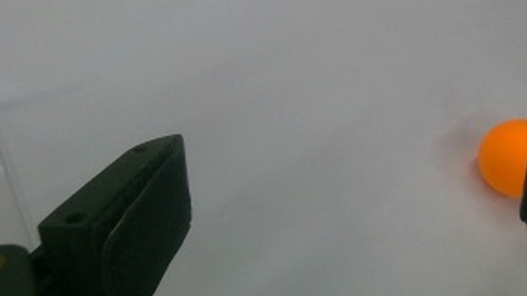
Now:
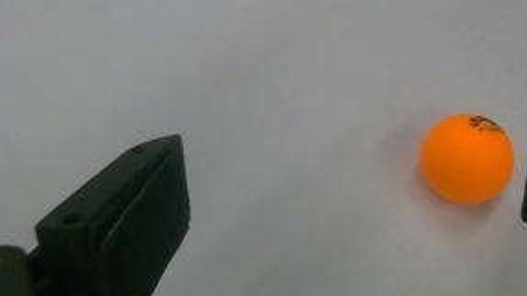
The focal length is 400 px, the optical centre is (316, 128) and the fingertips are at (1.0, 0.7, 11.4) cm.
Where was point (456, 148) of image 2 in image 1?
[514, 148]
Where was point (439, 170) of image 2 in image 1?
[496, 167]
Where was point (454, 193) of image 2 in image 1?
[508, 188]
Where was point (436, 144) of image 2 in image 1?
[494, 144]
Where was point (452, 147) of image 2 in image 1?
[511, 147]
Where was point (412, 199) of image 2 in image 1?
[464, 193]
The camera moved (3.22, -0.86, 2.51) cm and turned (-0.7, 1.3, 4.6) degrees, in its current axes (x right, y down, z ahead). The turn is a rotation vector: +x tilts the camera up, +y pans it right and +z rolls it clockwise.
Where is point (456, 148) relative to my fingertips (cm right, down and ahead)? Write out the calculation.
Match in image 1: (514, 148)
Lens distortion: small
Without the rotation = (514, 148) rotated by (0.7, -1.3, -4.6) degrees = (504, 128)
Shift in x = 504 - 456 = 48 px
Pixels from centre = 504 - 316 = 188 px
Depth = (focal length · move right - pixels from centre · move ahead) / shift = (400 · 3.22 - 188 · 2.51) / 48 = (1288 - 471.88) / 48 = 816.12 / 48 = 17.0 cm
Right of the camera = (x - centre x) · depth / focal length = (456 - 316) · 17.0 / 400 = 6.0 cm
Down from the camera = (y - centre y) · depth / focal length = (148 - 128) · 17.0 / 400 = 0.8 cm
From the fingertips = (right, down, depth) - fingertips = (6.0, 0.8, 17.0) - (1.0, 0.7, 11.4) = (5.0, 0.1, 5.6) cm
Is that point where the fingertips would close? no
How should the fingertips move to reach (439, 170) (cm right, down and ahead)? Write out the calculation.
Match in image 1: (496, 167)
Lens distortion: small
Without the rotation = (496, 167) rotated by (0.7, -1.3, -4.6) degrees = (487, 148)
Shift in x = 487 - 439 = 48 px
Pixels from centre = 487 - 316 = 171 px
Depth = (focal length · move right - pixels from centre · move ahead) / shift = (400 · 3.22 - 171 · 2.51) / 48 = (1288 - 429.21) / 48 = 858.79 / 48 = 17.9 cm
Right of the camera = (x - centre x) · depth / focal length = (439 - 316) · 17.9 / 400 = 5.5 cm
Down from the camera = (y - centre y) · depth / focal length = (170 - 128) · 17.9 / 400 = 1.9 cm
From the fingertips = (right, down, depth) - fingertips = (5.5, 1.9, 17.9) - (1.0, 0.7, 11.4) = (4.5, 1.2, 6.5) cm
Is that point where the fingertips would close? no
